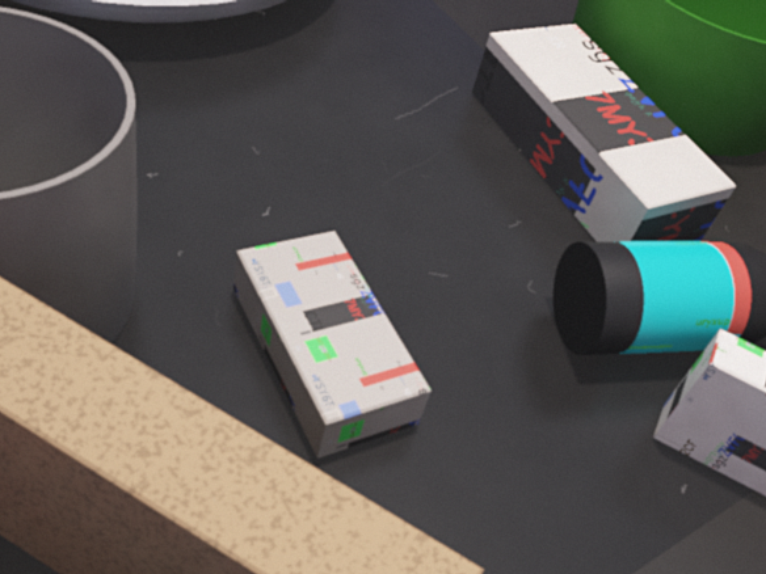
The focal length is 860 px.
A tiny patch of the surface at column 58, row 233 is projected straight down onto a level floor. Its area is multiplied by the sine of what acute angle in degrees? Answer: 0
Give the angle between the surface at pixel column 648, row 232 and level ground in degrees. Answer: 90
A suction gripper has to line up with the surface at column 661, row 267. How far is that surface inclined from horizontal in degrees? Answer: 11
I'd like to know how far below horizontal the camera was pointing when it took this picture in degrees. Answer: 46
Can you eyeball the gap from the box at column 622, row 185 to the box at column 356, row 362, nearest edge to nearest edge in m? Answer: 0.12
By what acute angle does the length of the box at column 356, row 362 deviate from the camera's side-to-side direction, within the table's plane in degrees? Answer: 64
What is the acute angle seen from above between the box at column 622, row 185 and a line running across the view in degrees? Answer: 63
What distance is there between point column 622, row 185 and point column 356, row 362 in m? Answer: 0.14
